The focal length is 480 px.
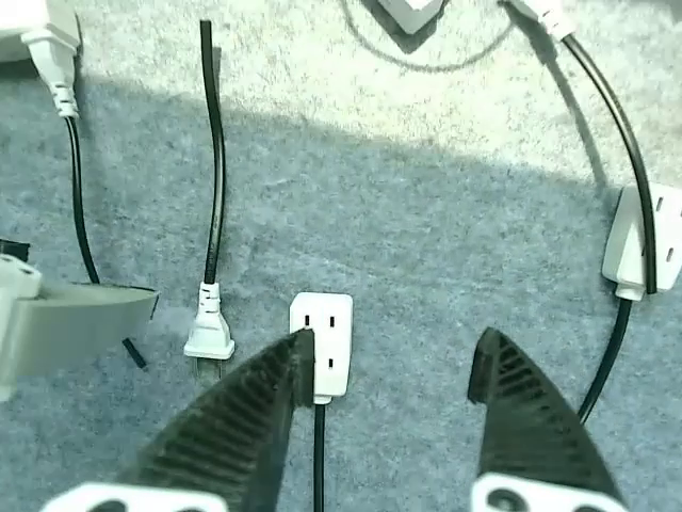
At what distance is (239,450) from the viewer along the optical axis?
8.7 cm

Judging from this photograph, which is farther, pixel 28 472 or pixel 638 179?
pixel 28 472

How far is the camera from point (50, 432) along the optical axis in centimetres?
26.2

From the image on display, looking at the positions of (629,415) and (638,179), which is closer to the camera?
(638,179)

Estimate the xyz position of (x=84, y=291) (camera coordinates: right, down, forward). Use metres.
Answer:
(-0.090, 0.012, 0.161)

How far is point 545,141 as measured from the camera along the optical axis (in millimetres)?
243

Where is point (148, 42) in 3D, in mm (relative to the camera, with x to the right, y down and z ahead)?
(-103, -108, 243)

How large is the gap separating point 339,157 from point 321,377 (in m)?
0.111

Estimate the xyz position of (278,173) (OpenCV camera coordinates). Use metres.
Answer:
(-0.038, -0.043, 0.246)

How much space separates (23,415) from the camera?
261 mm

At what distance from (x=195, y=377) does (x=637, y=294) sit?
230 millimetres

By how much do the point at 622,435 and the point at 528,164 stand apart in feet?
0.497

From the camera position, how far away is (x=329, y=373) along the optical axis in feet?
0.772

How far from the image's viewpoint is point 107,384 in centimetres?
25.9

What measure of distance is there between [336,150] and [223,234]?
72 mm

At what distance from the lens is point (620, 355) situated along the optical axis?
0.251m

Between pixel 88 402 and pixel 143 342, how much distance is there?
4.5 centimetres

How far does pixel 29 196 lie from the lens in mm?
249

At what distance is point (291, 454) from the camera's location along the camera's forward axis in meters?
0.260

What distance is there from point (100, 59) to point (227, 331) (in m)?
0.152
